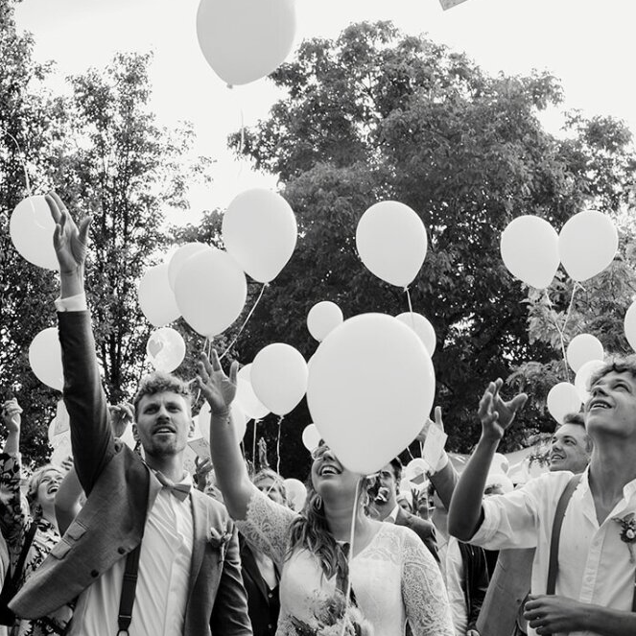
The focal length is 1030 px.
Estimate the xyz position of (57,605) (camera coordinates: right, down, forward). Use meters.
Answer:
(-0.82, 0.90, 3.14)

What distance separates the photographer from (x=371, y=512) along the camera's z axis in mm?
4735

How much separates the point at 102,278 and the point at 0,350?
2532 mm

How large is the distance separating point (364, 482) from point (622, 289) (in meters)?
11.7

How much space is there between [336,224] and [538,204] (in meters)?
3.91

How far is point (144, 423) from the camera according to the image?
11.6 feet

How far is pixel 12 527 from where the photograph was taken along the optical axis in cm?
521

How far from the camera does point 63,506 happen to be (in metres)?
4.02

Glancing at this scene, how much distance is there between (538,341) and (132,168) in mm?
8443

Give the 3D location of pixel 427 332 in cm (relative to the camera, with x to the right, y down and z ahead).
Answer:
(74, 10, 706)

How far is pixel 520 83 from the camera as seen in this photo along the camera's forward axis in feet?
64.6

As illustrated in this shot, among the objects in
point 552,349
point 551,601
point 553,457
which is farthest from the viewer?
point 552,349

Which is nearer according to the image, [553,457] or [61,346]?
[61,346]

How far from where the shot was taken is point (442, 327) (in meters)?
19.5

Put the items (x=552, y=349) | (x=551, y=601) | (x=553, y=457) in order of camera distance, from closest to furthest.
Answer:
(x=551, y=601) → (x=553, y=457) → (x=552, y=349)

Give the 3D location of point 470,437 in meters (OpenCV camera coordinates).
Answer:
(2.88, 2.26, 19.43)

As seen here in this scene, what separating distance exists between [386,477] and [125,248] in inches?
632

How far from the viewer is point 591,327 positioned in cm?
1435

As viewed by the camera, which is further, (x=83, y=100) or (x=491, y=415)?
(x=83, y=100)

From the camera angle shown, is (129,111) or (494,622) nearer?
(494,622)

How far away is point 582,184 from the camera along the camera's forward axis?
64.3ft

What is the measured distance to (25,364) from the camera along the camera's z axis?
1786 centimetres

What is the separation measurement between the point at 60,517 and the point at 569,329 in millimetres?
11652
